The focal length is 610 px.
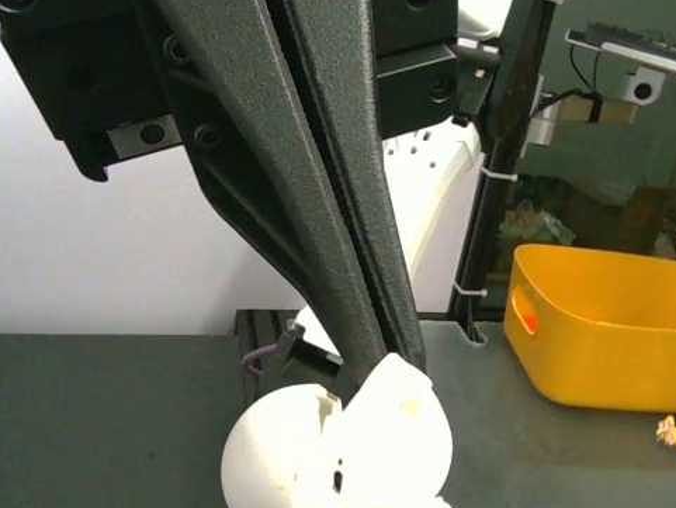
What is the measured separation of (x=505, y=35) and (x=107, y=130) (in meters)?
0.35

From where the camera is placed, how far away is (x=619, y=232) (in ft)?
10.42

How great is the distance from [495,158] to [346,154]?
2.176 ft

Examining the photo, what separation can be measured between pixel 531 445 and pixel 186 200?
45.5cm

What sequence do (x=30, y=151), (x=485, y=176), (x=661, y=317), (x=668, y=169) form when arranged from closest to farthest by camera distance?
(x=30, y=151) → (x=485, y=176) → (x=661, y=317) → (x=668, y=169)

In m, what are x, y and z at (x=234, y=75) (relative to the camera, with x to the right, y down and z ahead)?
(-0.017, -0.030, 0.103)

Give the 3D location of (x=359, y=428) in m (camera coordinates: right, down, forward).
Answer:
(0.003, 0.026, 0.092)

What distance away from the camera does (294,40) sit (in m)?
0.11

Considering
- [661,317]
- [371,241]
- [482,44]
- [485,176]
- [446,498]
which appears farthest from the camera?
[661,317]

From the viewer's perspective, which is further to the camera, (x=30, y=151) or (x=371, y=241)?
(x=30, y=151)

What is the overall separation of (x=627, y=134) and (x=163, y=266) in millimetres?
2809

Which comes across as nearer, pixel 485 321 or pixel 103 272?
pixel 103 272

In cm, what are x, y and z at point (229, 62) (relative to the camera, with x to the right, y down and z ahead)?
(-1.8, -3.2, 10.3)

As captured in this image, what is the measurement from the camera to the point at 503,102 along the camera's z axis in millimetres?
430

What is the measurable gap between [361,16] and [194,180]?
613mm

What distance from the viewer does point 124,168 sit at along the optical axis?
67.6 cm

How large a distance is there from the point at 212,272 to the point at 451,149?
1.347 feet

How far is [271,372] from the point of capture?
16.83 inches

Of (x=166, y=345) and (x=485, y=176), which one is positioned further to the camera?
(x=485, y=176)

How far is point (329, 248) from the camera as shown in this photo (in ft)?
0.34

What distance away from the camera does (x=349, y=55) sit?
4.21 inches

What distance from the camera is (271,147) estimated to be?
0.10 m

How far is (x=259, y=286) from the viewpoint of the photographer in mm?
767
